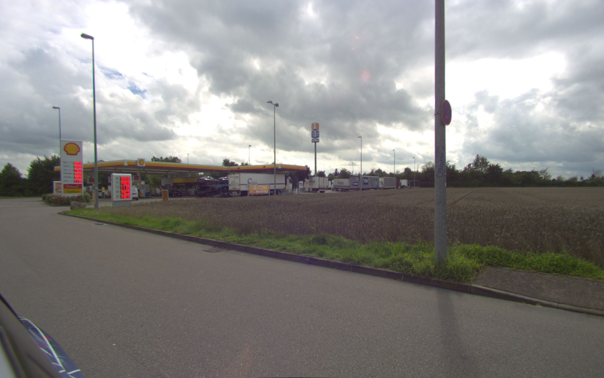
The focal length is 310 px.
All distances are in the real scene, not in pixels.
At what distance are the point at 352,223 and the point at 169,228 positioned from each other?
7.02 meters

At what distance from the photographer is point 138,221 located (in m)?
14.0

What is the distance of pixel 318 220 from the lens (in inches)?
358

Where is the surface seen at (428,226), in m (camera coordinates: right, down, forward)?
(3.37, 0.98, 8.07)

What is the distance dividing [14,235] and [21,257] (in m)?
5.07

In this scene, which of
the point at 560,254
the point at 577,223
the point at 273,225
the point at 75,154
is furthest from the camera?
the point at 75,154

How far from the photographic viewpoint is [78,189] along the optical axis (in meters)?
36.3

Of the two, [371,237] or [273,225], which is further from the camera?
[273,225]

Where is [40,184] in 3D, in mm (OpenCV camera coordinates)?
(-59906, -816, 73238)

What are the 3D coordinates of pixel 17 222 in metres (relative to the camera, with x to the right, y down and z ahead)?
(-14.16, 1.72, 15.87)

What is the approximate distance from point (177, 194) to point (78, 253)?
55563 mm

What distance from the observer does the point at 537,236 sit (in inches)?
226

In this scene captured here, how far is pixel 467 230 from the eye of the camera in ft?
22.5

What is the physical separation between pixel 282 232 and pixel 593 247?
6.46 metres

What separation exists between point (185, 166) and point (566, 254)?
184ft

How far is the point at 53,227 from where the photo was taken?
13.5 metres

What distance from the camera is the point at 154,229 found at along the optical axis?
11.7 meters

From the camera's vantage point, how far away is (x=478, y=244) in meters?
5.74

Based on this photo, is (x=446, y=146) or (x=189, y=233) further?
(x=189, y=233)

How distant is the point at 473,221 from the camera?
6928mm

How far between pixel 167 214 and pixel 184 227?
13.1ft

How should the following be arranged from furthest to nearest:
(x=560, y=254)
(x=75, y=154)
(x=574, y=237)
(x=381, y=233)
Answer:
1. (x=75, y=154)
2. (x=381, y=233)
3. (x=574, y=237)
4. (x=560, y=254)

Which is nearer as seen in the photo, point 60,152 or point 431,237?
point 431,237
